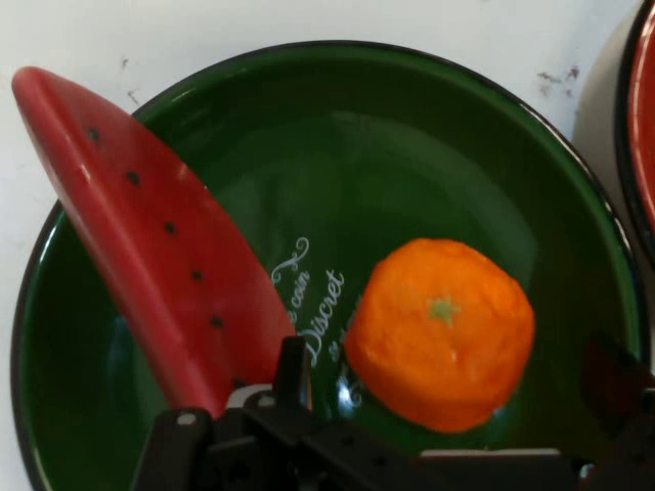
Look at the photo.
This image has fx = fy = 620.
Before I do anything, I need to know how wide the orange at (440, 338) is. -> Approximately 55 millimetres
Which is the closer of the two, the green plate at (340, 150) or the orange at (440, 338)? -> The orange
